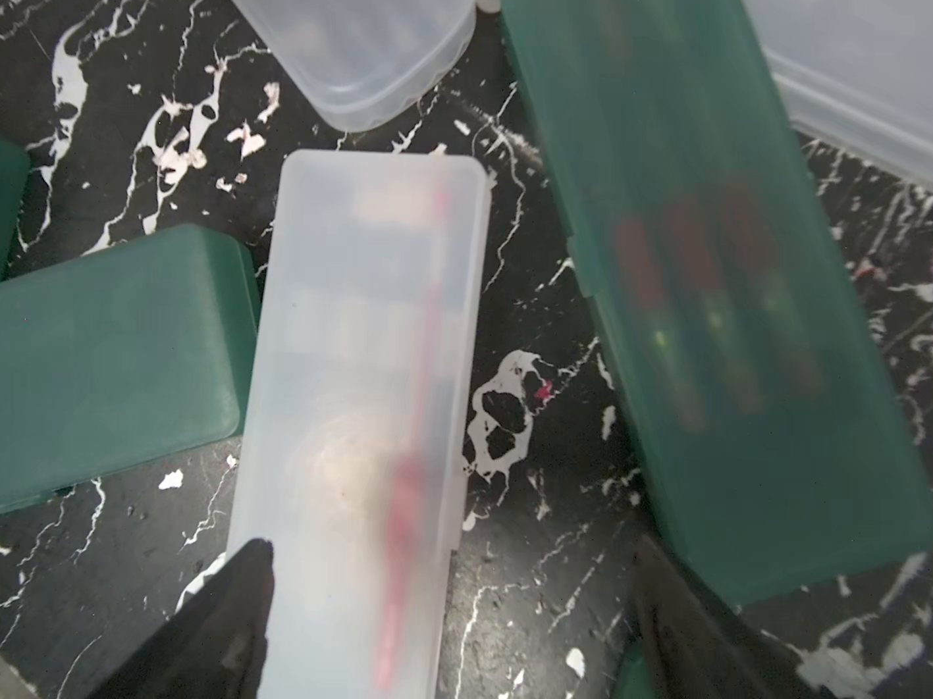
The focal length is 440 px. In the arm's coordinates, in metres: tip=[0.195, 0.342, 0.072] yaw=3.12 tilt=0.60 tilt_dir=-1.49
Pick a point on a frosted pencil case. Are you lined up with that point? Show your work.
Frosted pencil case: at (361, 355)
Going straight down, the gripper lands at: (469, 490)
Offset right in the picture ≈ -0.032 m
Offset up in the picture ≈ 0.042 m
Picture right, in the arm's axes = (cos(yaw), sin(yaw)) = (cos(3.12), sin(3.12)) = (-1.000, 0.022)
Picture up, in the arm's axes = (-sin(yaw), cos(yaw)) = (-0.022, -1.000)
Move = offset right * picture right + offset up * picture up = -0.032 * (-1.000, 0.022) + 0.042 * (-0.022, -1.000) = (0.031, -0.043) m
Target = tip + move = (0.195, 0.342) + (0.031, -0.043) = (0.226, 0.299) m
Length of the move = sqrt(0.031^2 + (-0.043)^2) = 0.053 m
Lined up (within 0.02 m)? 0.053 >= 0.02, so no
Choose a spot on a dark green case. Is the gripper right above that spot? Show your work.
Dark green case: at (718, 251)
Going straight down, the gripper lands at: (469, 490)
Offset right in the picture ≈ 0.078 m
Offset up in the picture ≈ 0.073 m
Picture right, in the arm's axes = (cos(yaw), sin(yaw)) = (cos(3.12), sin(3.12)) = (-1.000, 0.022)
Picture up, in the arm's axes = (-sin(yaw), cos(yaw)) = (-0.022, -1.000)
Move = offset right * picture right + offset up * picture up = 0.078 * (-1.000, 0.022) + 0.073 * (-0.022, -1.000) = (-0.080, -0.071) m
Target = tip + move = (0.195, 0.342) + (-0.080, -0.071) = (0.115, 0.271) m
Length of the move = sqrt((-0.080)^2 + (-0.071)^2) = 0.107 m
Lined up (within 0.02 m)? 0.107 >= 0.02, so no
